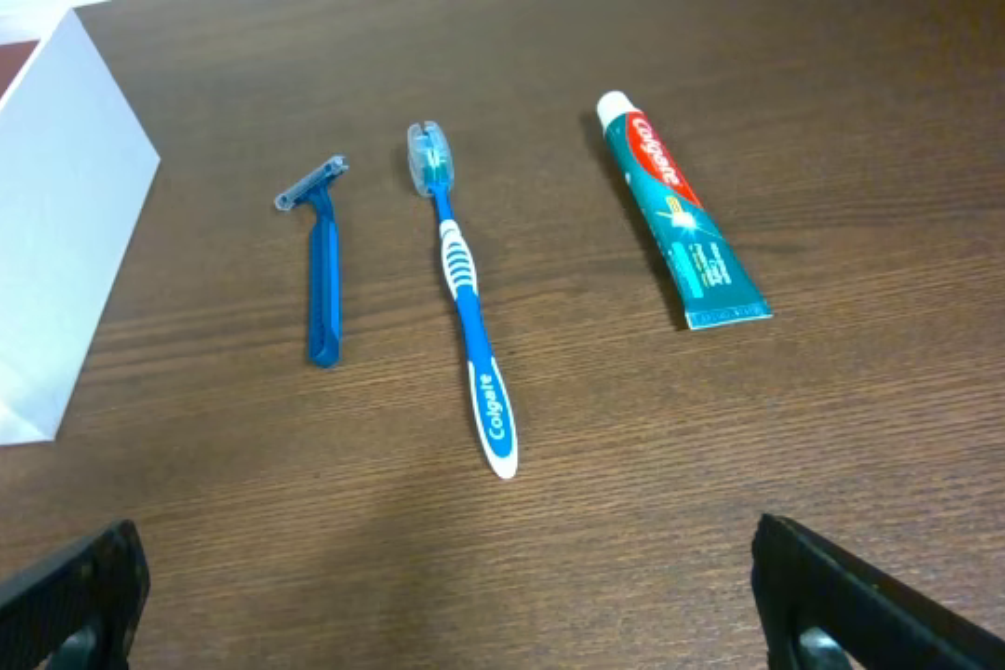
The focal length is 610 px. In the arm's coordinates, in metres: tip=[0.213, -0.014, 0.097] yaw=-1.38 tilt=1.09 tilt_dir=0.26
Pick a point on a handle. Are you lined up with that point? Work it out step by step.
Handle: at (486, 384)
Spot straight below the gripper: below the image
Error right in the image ≈ 0.007 m
Error up in the image ≈ 0.098 m
Image right, in the arm's axes = (cos(yaw), sin(yaw)) = (cos(-1.38), sin(-1.38)) = (0.190, -0.982)
Image up, in the arm's axes = (-sin(yaw), cos(yaw)) = (0.982, 0.190)
Move = error right × image right + error up × image up = 0.007 × (0.190, -0.982) + 0.098 × (0.982, 0.190) = (0.098, 0.012) m
New position = tip + move = (0.213, -0.014) + (0.098, 0.012) = (0.311, -0.002) m
Length of the move = √(0.098² + 0.012²) = 0.099 m
Lined up (within 0.02 m)? 0.099 ≥ 0.02, so no
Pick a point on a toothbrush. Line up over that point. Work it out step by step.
Toothbrush: at (432, 170)
Spot straight below the gripper: below the image
Error right in the image ≈ -0.016 m
Error up in the image ≈ 0.220 m
Image right, in the arm's axes = (cos(yaw), sin(yaw)) = (cos(-1.38), sin(-1.38)) = (0.190, -0.982)
Image up, in the arm's axes = (-sin(yaw), cos(yaw)) = (0.982, 0.190)
Move = error right × image right + error up × image up = -0.016 × (0.190, -0.982) + 0.220 × (0.982, 0.190) = (0.213, 0.058) m
New position = tip + move = (0.213, -0.014) + (0.213, 0.058) = (0.426, 0.044) m
Length of the move = √(0.213² + 0.058²) = 0.221 m
Lined up already (within 0.02 m)? 0.221 ≥ 0.02, so no
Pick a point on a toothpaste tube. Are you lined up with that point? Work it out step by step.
Toothpaste tube: at (719, 291)
Spot straight below the gripper: below the image
Error right in the image ≈ 0.102 m
Error up in the image ≈ 0.134 m
Image right, in the arm's axes = (cos(yaw), sin(yaw)) = (cos(-1.38), sin(-1.38)) = (0.190, -0.982)
Image up, in the arm's axes = (-sin(yaw), cos(yaw)) = (0.982, 0.190)
Move = error right × image right + error up × image up = 0.102 × (0.190, -0.982) + 0.134 × (0.982, 0.190) = (0.151, -0.075) m
New position = tip + move = (0.213, -0.014) + (0.151, -0.075) = (0.364, -0.089) m
Length of the move = √(0.151² + (-0.075)²) = 0.169 m
Lined up (within 0.02 m)? 0.169 ≥ 0.02, so no
